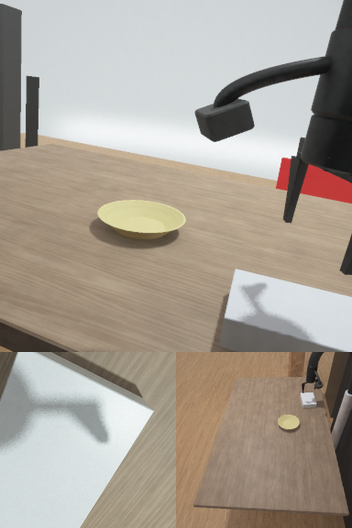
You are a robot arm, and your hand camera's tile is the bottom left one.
From the camera's viewpoint, the closer of the surface at (x=91, y=458) and the surface at (x=104, y=501) is the surface at (x=91, y=458).
Seen from the camera, the box seen at (x=51, y=445) lies at a depth of 17.6 centimeters.
In camera coordinates, the surface at (x=171, y=364) has a depth of 18.8 centimeters.
The camera sees the surface at (x=162, y=396) at a depth of 19.8 centimeters.
The depth at the surface at (x=49, y=369) is 15.4 centimeters.
As far as I can tell, the surface at (x=37, y=353) is 15.0 centimeters from the camera.
A string stretched from the surface at (x=91, y=458) to the box seen at (x=51, y=445) would measure 3.0 centimeters.
